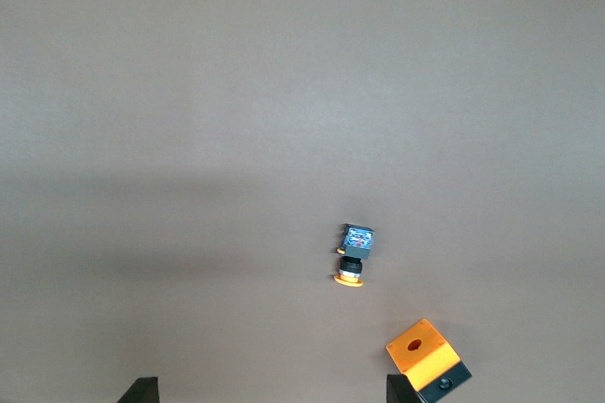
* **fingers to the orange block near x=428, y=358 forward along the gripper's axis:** 0.311 m
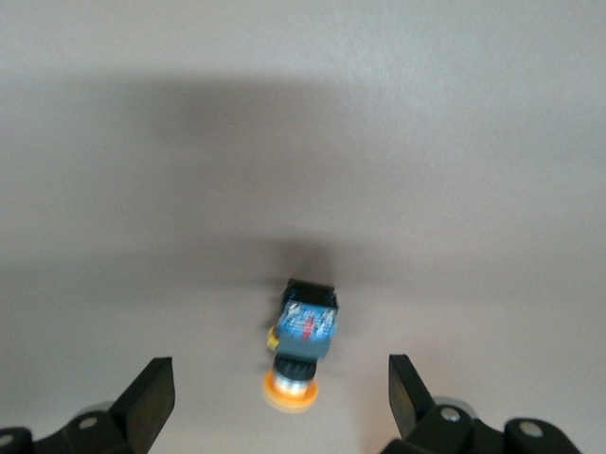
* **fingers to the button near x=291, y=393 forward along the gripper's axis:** 0.068 m
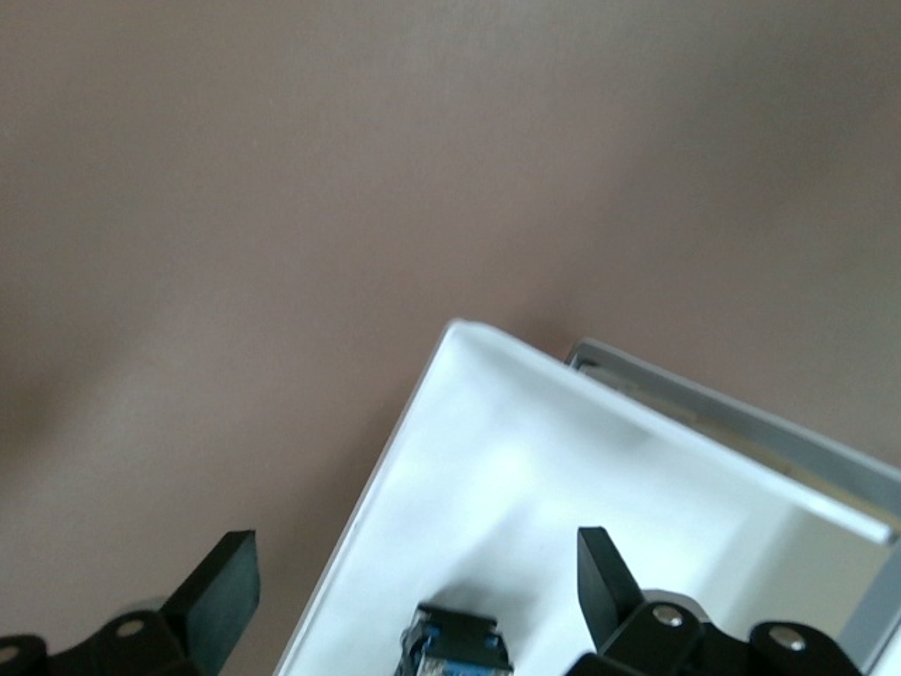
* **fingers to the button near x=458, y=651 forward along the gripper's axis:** 0.026 m
